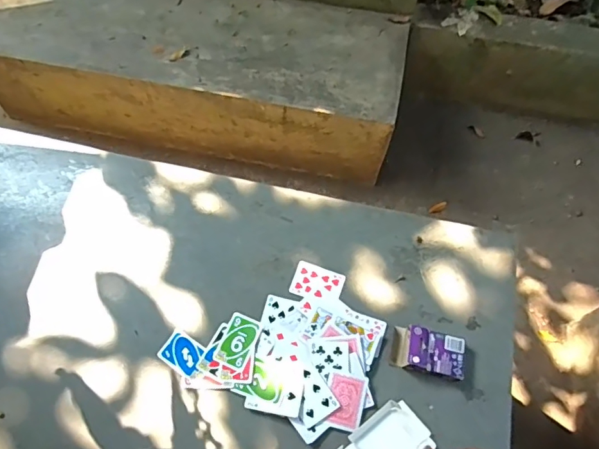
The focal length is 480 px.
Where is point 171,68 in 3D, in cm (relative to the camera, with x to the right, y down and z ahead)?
(-39.5, -47.4, 145.4)

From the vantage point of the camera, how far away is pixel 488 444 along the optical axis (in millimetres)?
753

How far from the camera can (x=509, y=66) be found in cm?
166.2

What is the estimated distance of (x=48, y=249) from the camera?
2.825 ft

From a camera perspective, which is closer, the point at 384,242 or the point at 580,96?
the point at 384,242

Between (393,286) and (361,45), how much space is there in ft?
2.987

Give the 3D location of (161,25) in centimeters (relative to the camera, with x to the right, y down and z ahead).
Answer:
(-44.1, -62.9, 151.5)

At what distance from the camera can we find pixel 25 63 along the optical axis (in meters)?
1.495

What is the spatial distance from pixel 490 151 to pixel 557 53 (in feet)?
1.193

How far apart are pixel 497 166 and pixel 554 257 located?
37.0cm

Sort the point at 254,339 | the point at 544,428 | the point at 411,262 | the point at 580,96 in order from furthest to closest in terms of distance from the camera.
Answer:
the point at 580,96 → the point at 544,428 → the point at 411,262 → the point at 254,339

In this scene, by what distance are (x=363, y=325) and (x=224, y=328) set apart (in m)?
0.235

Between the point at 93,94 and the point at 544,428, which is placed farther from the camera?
the point at 93,94

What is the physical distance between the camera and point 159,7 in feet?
5.087

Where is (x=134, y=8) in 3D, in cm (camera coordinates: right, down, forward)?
(-53.9, -70.0, 154.4)

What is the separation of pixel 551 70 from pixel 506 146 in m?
0.279

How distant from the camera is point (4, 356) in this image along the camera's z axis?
2.551 ft

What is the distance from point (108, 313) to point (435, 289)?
57.5cm

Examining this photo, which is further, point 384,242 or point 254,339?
point 384,242

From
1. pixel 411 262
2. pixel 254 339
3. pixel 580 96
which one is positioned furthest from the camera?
pixel 580 96

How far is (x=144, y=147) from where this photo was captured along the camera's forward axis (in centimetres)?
178.6

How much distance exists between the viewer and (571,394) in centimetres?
142.2

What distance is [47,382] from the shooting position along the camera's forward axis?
75.3 centimetres
